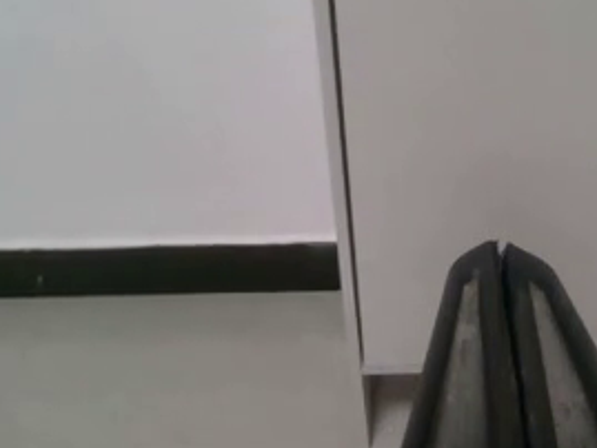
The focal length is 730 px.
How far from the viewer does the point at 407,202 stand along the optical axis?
54.4 centimetres

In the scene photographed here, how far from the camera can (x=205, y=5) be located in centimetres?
78.6

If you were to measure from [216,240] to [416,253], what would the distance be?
43.3 cm

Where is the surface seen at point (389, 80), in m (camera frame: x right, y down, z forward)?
(0.060, -0.093, 0.487)

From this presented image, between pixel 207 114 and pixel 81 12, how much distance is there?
0.503 feet

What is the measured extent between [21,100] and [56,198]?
0.126 meters

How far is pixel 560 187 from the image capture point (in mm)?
530

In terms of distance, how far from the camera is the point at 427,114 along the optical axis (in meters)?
0.500

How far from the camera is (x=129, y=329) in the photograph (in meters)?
0.967

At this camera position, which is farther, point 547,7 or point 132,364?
point 132,364

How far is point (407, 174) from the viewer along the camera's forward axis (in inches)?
20.82

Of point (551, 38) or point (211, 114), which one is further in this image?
point (211, 114)

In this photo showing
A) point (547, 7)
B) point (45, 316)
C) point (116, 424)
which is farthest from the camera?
point (45, 316)

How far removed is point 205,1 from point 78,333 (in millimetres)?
446

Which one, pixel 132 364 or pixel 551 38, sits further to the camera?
pixel 132 364

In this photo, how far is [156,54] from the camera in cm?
82.4

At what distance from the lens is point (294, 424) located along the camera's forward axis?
0.823m

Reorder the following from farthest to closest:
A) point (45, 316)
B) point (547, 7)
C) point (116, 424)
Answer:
point (45, 316), point (116, 424), point (547, 7)

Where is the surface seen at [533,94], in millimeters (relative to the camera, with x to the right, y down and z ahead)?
(158, -89, 486)

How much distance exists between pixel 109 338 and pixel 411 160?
0.570m

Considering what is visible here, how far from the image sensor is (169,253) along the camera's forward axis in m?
0.975

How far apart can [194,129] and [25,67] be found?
0.576 ft

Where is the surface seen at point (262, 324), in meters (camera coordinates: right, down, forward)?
(-0.044, 0.129, 0.948)
